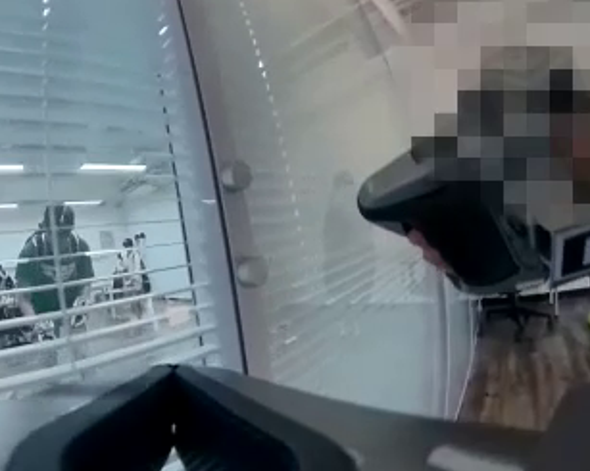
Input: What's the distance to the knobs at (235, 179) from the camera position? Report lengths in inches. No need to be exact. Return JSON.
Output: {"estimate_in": 11}
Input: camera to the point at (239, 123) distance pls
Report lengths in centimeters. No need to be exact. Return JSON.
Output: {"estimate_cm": 33}
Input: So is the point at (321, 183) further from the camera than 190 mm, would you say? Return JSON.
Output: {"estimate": true}
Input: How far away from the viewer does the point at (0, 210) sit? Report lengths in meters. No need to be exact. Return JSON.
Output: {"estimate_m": 0.12}
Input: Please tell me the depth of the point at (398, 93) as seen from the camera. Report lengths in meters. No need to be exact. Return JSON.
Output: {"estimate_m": 1.06}
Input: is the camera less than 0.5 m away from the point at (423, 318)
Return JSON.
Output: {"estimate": false}
